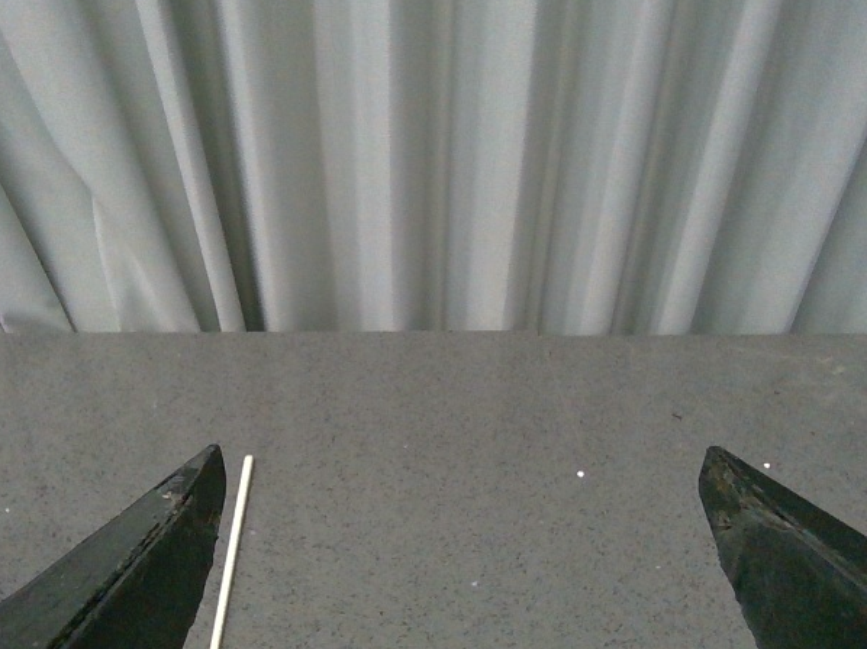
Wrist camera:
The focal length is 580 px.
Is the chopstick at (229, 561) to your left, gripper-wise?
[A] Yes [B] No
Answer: A
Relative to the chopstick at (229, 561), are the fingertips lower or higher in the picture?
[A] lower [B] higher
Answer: B
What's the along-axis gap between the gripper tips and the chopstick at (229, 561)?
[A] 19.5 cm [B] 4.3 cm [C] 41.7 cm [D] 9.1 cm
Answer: A
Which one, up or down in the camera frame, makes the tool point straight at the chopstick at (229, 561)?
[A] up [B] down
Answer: B
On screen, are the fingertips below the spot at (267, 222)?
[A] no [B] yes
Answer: B
